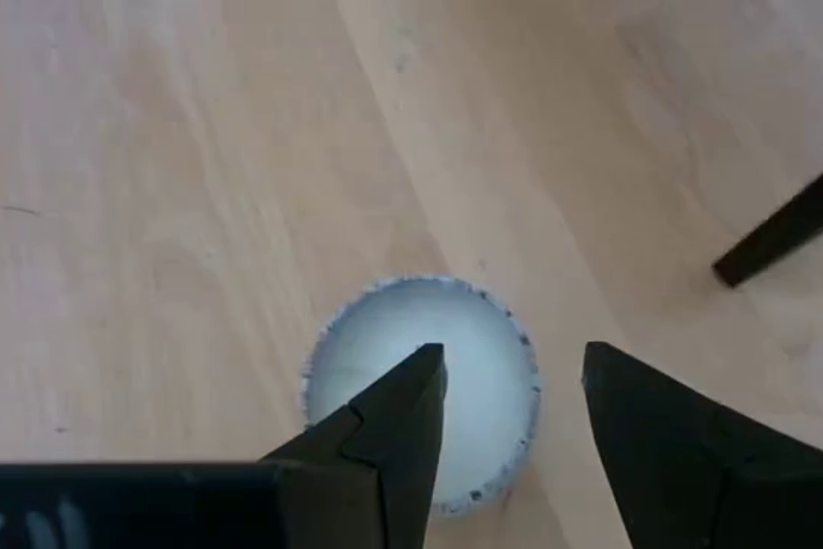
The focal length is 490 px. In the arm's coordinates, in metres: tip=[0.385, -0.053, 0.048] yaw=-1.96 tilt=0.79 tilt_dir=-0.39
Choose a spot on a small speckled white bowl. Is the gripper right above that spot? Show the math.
Small speckled white bowl: at (485, 385)
Going straight down, the gripper lands at: (505, 380)
Error right in the picture: about -0.005 m
Error up in the picture: about -0.001 m
Picture right, in the arm's axes = (cos(yaw), sin(yaw)) = (cos(-1.96), sin(-1.96)) = (-0.379, -0.925)
Picture up, in the arm's axes = (-sin(yaw), cos(yaw)) = (0.925, -0.379)
Move = error right * picture right + error up * picture up = -0.005 * (-0.379, -0.925) + (-0.001) * (0.925, -0.379) = (0.001, 0.005) m
New position = tip + move = (0.385, -0.053) + (0.001, 0.005) = (0.386, -0.048) m
Distance to move = sqrt(0.001^2 + 0.005^2) = 0.005 m
Lined up (within 0.02 m)? 0.005 < 0.02, so yes
